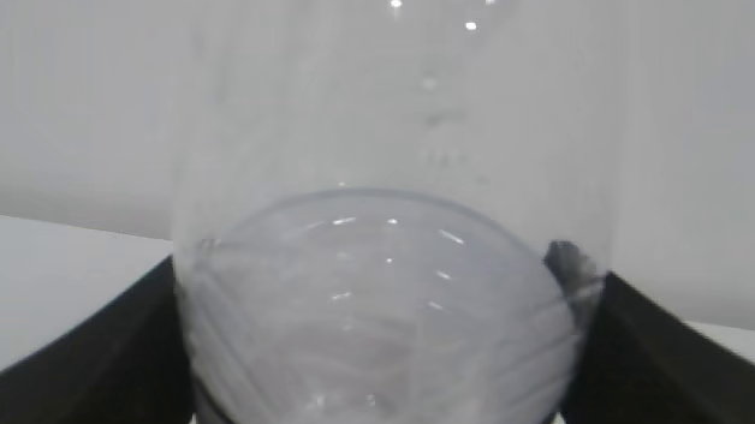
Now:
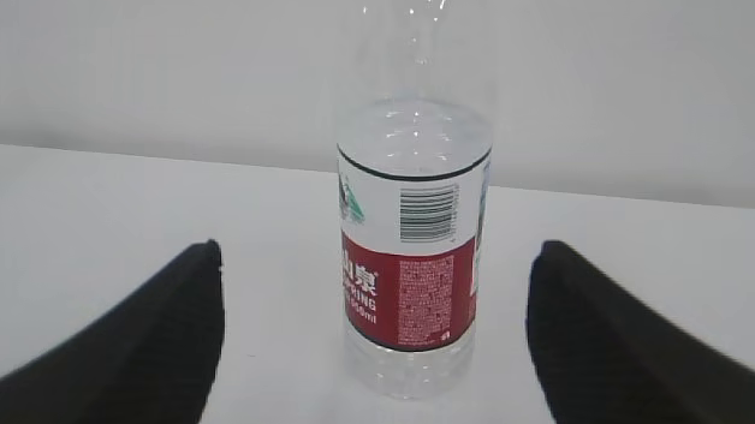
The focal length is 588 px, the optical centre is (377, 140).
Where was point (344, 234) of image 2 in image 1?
out of view
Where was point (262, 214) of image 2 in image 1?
hidden
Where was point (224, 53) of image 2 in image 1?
[105, 64]
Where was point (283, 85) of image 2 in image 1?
[192, 118]
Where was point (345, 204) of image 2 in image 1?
out of view
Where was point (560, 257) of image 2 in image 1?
on the gripper
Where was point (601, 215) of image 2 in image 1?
hidden
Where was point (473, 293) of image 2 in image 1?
out of view
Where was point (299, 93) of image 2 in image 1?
[217, 130]
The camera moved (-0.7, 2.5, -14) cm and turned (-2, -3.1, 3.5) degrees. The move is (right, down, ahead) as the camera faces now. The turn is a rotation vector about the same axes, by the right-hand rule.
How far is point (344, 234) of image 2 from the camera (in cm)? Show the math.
Same point in image 1: out of view, so can't triangulate
Depth ≈ 25.2 cm
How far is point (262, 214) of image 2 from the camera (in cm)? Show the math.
Same point in image 1: hidden, so can't triangulate
Depth ≈ 40.7 cm
